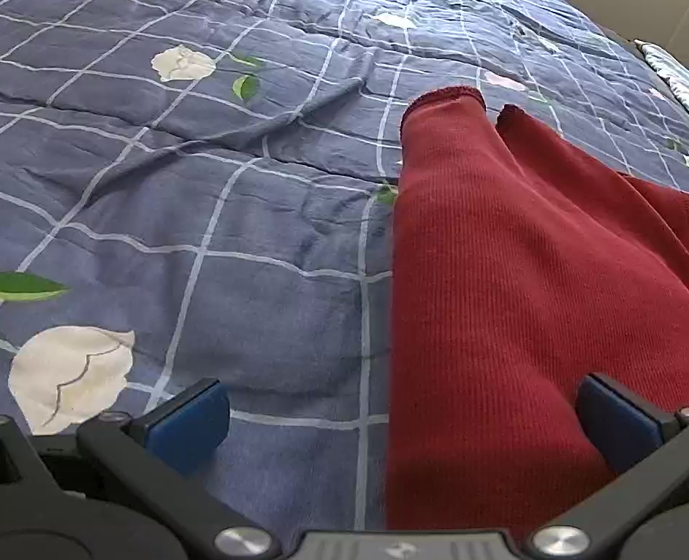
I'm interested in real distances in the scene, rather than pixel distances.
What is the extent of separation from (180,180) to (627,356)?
0.201 meters

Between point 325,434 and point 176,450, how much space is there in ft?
0.202

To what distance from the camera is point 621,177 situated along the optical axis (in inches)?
9.76

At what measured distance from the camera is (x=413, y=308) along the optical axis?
0.501ft

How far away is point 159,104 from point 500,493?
0.843ft

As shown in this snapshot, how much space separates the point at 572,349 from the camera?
15.0cm

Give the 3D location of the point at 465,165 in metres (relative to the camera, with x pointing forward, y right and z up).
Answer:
(0.201, 0.046, 0.044)

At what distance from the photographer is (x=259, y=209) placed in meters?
0.240

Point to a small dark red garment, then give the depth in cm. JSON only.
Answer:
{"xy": [543, 274], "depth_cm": 16.7}

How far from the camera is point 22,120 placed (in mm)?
235

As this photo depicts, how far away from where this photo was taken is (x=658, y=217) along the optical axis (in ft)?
0.773

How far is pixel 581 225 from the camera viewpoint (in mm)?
201

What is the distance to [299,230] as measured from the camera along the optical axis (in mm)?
237

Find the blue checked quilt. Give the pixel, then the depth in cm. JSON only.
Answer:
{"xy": [142, 157], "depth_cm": 24.5}

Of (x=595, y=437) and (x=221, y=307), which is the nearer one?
(x=595, y=437)

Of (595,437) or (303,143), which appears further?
(303,143)

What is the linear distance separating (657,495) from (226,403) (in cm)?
10.8

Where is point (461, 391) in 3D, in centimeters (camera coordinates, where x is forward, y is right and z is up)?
(13.0, 2.8, -2.8)

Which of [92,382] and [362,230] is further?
[362,230]
